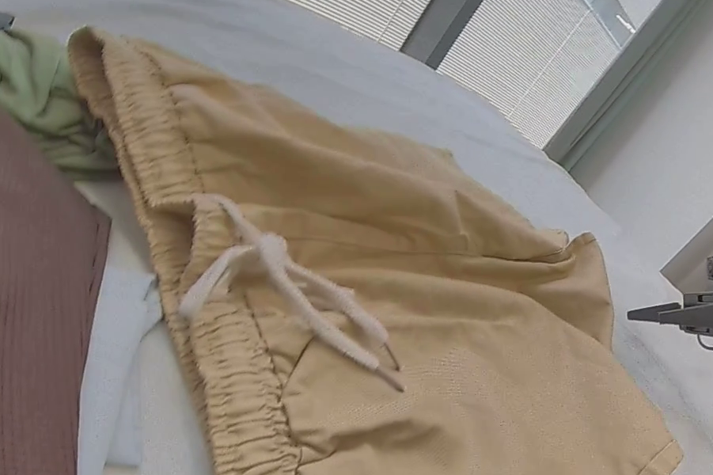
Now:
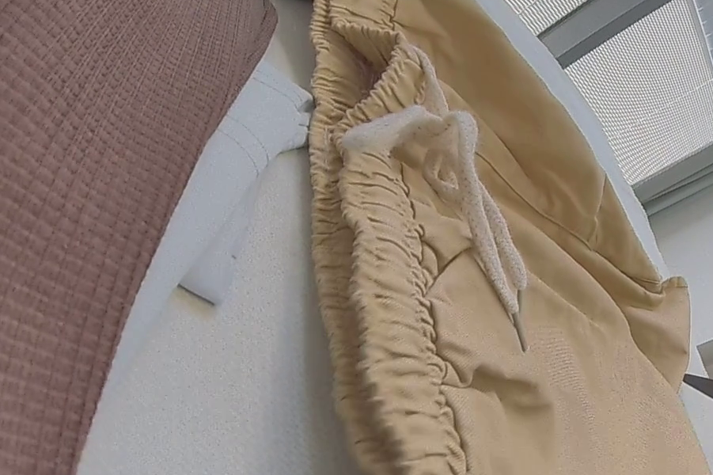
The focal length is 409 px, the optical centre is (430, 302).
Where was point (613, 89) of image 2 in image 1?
[501, 57]
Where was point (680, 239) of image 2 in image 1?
[612, 172]
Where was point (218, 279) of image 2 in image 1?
[131, 449]
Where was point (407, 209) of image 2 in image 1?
[252, 331]
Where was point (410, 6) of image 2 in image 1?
[205, 154]
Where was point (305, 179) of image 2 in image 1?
[170, 343]
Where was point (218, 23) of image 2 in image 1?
[60, 271]
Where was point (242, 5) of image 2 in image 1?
[74, 239]
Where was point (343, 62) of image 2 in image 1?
[168, 230]
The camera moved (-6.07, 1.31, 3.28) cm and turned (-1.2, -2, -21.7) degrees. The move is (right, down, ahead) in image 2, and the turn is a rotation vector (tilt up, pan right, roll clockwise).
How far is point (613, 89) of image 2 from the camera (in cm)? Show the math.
Same point in image 1: (501, 57)
Lens distortion: too large to triangulate
Depth by eye ≈ 144.8 cm
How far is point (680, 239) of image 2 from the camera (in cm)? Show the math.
Same point in image 1: (612, 172)
Lens distortion: too large to triangulate
Depth by eye ≈ 192.5 cm
